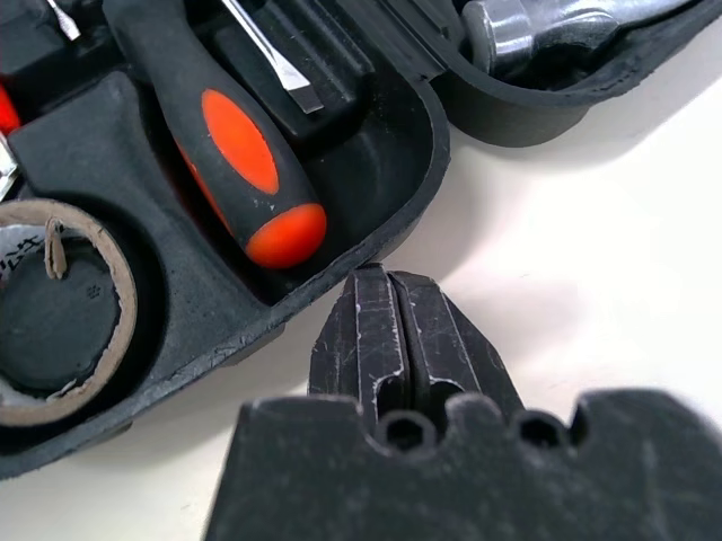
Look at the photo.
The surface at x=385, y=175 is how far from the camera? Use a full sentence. Measured from the camera, the surface at x=385, y=175 is 14.0 cm away.
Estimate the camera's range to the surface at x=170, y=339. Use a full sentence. The estimated depth of the surface at x=170, y=339 from the camera is 11.8 cm.
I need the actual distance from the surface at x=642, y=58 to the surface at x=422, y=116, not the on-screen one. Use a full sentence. Going straight from the surface at x=642, y=58 to the surface at x=422, y=116 covers 6.3 cm.
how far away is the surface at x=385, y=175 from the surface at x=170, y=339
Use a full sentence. distance from the surface at x=170, y=339 to the surface at x=385, y=175 is roughly 7.9 cm
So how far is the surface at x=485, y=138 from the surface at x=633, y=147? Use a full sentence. The estimated distance from the surface at x=633, y=147 to the surface at x=485, y=138 is 4.9 cm.
